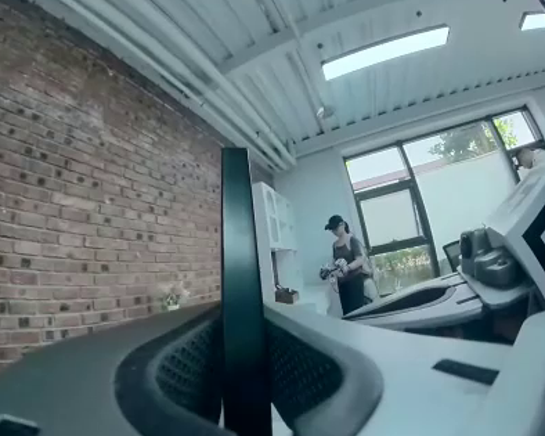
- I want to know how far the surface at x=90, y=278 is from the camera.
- about 0.75m
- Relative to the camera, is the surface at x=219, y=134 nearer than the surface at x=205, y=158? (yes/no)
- no
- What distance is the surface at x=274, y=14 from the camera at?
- about 1.27m
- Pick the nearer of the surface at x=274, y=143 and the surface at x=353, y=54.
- the surface at x=353, y=54
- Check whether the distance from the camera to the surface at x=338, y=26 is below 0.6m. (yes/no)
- no
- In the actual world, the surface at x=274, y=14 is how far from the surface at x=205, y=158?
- about 1.39m
